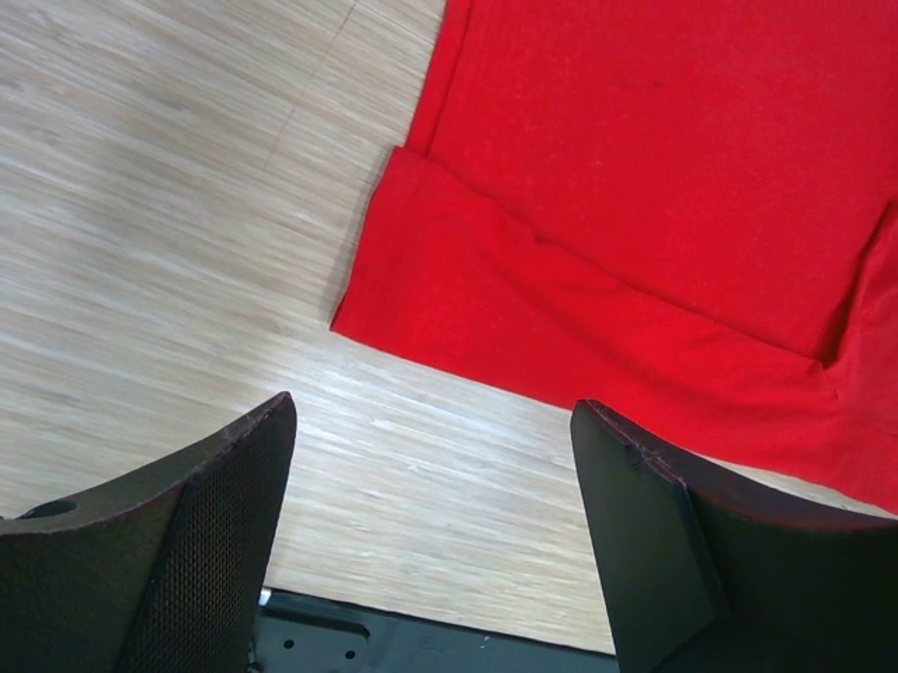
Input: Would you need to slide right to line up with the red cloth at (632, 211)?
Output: yes
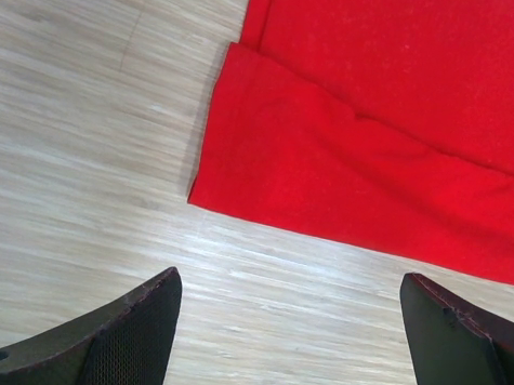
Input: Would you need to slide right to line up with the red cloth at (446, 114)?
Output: yes
